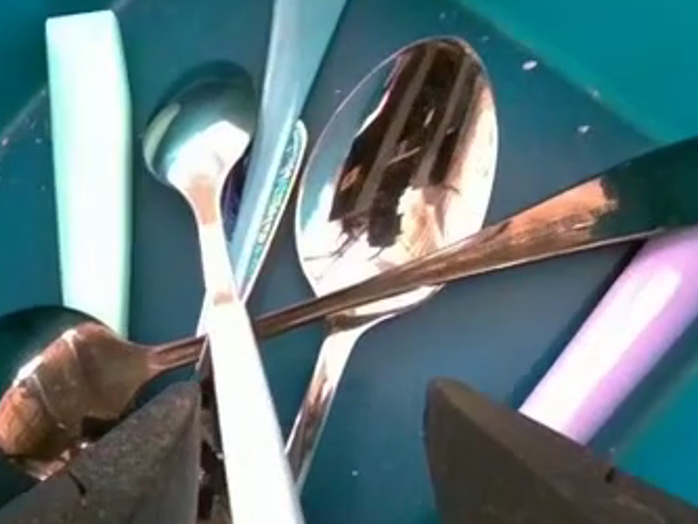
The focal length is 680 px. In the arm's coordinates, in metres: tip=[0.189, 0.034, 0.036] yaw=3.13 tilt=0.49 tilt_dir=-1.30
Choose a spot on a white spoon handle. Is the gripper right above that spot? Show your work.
White spoon handle: pixel (256, 472)
Where the gripper would land: (327, 396)
Offset right in the image ≈ -0.013 m
Offset up in the image ≈ -0.014 m
Image right, in the arm's axes = (cos(yaw), sin(yaw)) = (cos(3.13), sin(3.13)) = (-1.000, 0.012)
Image up, in the arm's axes = (-sin(yaw), cos(yaw)) = (-0.012, -1.000)
Move = offset right * image right + offset up * image up = -0.013 * (-1.000, 0.012) + (-0.014) * (-0.012, -1.000) = (0.013, 0.014) m
New position = tip + move = (0.189, 0.034) + (0.013, 0.014) = (0.202, 0.048) m
Length of the move = sqrt(0.013^2 + 0.014^2) = 0.019 m
Lined up (within 0.02 m)? 0.019 < 0.02, so yes
